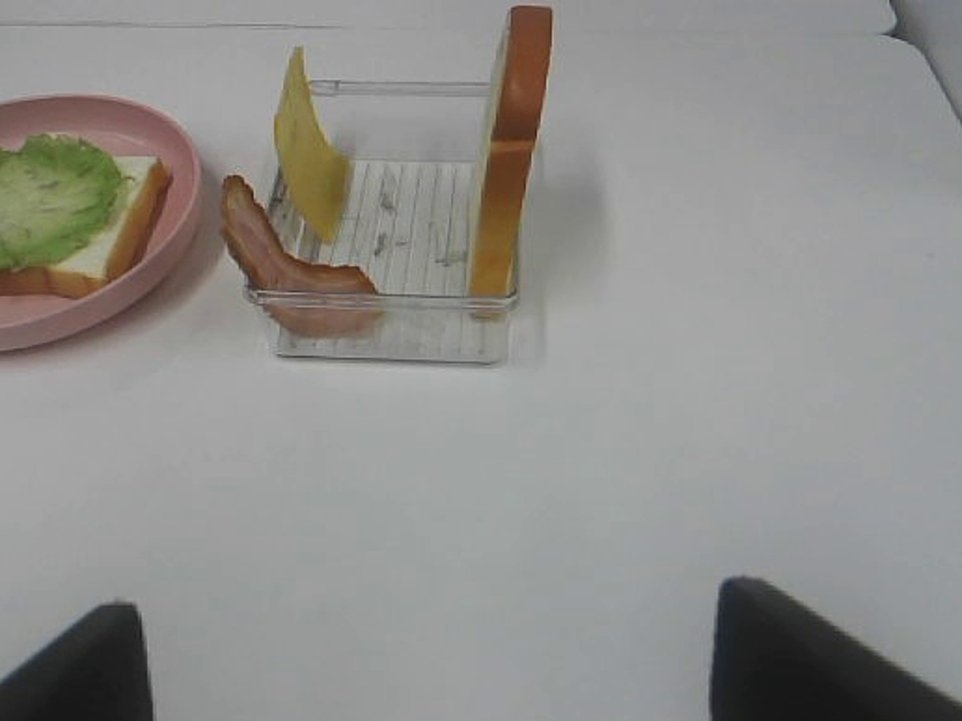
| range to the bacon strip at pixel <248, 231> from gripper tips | 35.0 cm |
